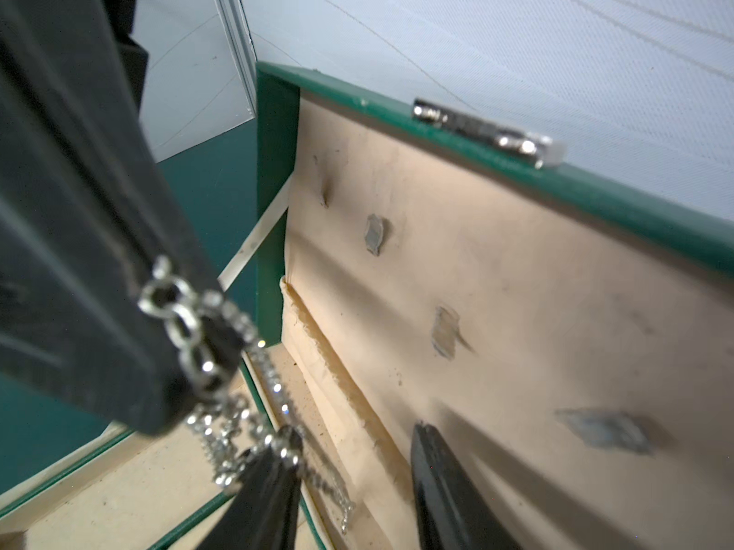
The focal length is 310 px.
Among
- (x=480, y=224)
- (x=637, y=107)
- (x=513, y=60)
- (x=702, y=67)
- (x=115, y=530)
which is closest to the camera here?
(x=480, y=224)

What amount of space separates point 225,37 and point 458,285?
0.652 meters

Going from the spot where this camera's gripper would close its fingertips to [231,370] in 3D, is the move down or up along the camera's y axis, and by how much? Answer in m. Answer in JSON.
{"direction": "up", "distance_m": 0.032}

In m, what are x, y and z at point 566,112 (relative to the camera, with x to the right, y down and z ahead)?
(0.179, -0.138, 0.292)

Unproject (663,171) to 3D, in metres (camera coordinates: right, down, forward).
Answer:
(0.245, -0.081, 0.275)

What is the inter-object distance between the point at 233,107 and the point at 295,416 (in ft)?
2.040

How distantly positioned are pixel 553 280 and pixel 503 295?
0.014 meters

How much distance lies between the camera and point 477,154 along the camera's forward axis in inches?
2.73

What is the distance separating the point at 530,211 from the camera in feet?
0.262

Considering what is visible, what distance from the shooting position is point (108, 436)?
181 millimetres

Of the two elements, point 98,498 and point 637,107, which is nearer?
point 98,498

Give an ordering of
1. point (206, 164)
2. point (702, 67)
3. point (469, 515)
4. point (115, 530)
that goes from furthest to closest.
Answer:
1. point (206, 164)
2. point (702, 67)
3. point (115, 530)
4. point (469, 515)

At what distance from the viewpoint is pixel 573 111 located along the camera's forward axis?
0.288 metres

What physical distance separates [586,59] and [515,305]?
0.278 meters

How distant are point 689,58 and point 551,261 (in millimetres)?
271

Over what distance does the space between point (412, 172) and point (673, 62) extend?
27.4 centimetres

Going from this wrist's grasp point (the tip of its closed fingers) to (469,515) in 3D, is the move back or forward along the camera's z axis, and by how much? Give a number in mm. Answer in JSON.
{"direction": "back", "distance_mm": 32}

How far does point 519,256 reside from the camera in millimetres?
86

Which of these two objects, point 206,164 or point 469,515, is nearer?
point 469,515

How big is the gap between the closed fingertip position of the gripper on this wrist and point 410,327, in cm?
4.6

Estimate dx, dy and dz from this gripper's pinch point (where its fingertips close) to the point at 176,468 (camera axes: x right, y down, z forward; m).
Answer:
(-0.110, 0.061, 0.086)

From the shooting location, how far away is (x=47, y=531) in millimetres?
160

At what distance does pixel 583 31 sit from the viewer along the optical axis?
10.07 inches

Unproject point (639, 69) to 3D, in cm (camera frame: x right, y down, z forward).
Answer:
(20.6, -14.7, 24.9)

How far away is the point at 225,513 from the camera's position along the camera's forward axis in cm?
6.1

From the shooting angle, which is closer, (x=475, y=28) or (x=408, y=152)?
(x=408, y=152)

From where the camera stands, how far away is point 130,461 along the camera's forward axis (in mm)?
183
